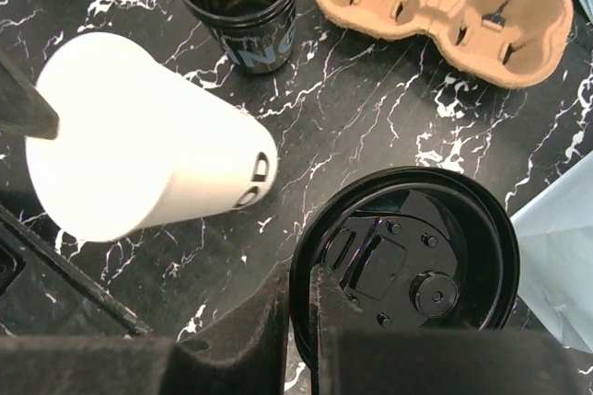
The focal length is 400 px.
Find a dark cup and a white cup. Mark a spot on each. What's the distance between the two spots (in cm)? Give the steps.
Dark cup: at (250, 28), depth ≈ 27.8 cm
White cup: at (158, 156), depth ≈ 16.1 cm
Gap across the image ≈ 11.1 cm
Depth gap = 27.8 - 16.1 = 11.7 cm
Straight-line distance = √(gap across the image² + depth gap²) = √(11.1² + 11.7²) = 16.1 cm
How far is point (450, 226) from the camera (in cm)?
15.8
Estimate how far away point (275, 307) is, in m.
0.100
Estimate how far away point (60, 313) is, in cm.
34.8
